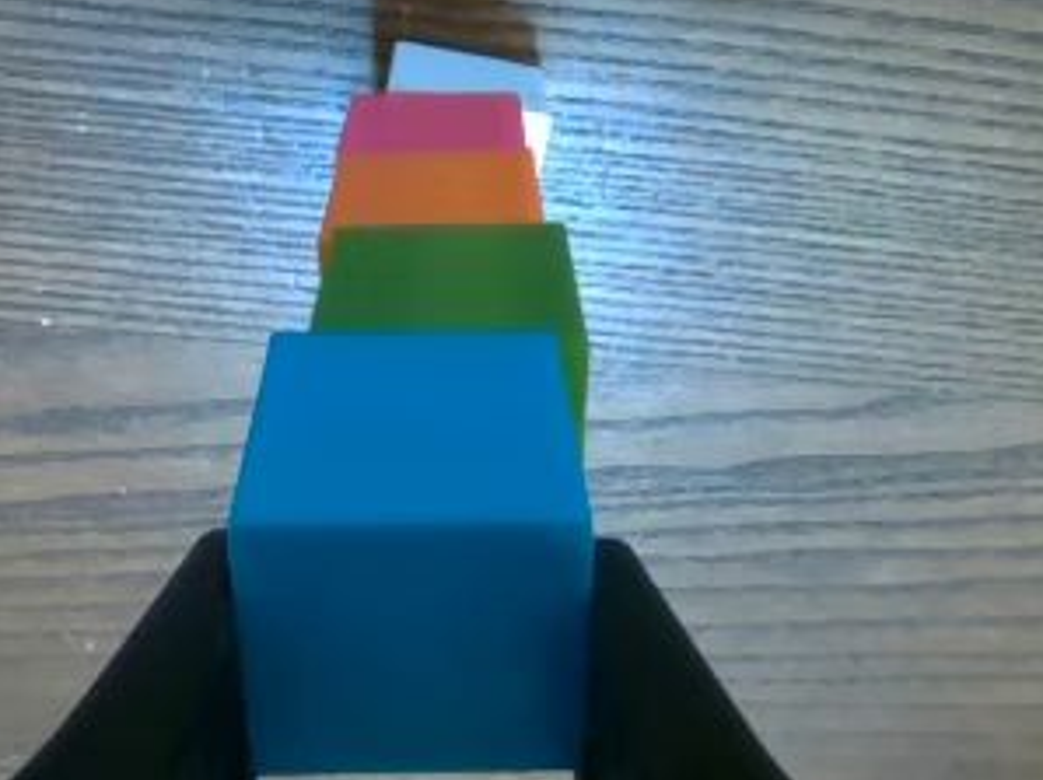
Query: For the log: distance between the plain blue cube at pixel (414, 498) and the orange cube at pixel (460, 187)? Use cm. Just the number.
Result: 5.9
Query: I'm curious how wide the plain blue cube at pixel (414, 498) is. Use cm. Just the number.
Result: 2.5
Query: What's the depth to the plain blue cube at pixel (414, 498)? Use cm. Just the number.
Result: 8.2
